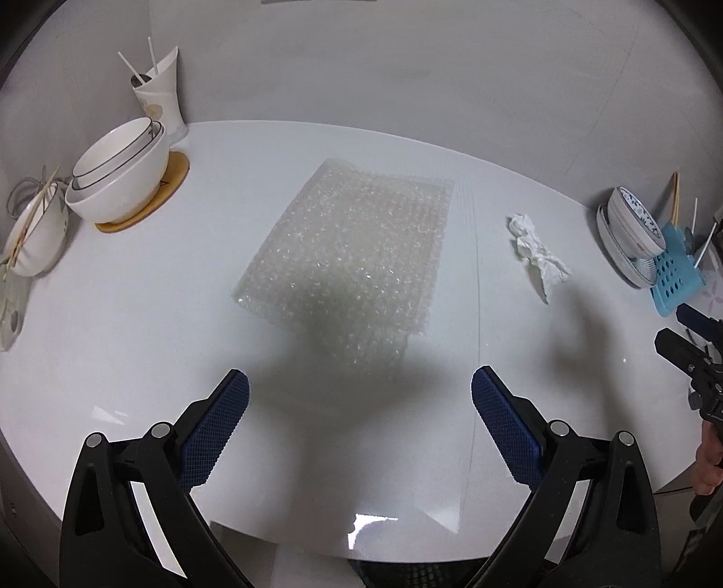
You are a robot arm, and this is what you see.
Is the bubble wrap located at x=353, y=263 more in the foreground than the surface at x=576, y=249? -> yes
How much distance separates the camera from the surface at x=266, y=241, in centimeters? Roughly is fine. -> 28 centimeters
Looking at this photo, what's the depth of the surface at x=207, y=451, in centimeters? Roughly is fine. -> 7 centimeters
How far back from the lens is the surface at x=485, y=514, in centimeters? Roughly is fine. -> 17 centimeters
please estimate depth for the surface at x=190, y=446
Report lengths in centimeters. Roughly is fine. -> 6 centimeters
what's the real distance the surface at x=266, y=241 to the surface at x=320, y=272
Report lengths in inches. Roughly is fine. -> 3 inches
